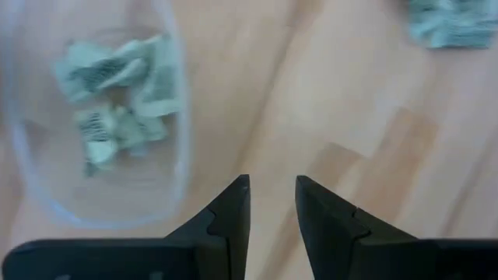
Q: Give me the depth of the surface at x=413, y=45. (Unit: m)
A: 0.196
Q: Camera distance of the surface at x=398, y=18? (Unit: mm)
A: 193
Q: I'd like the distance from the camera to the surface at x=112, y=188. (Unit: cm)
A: 19.2
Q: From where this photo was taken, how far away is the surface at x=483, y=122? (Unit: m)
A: 0.207
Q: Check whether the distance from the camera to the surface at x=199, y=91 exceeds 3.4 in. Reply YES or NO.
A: YES
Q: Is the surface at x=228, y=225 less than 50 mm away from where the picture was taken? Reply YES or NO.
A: NO
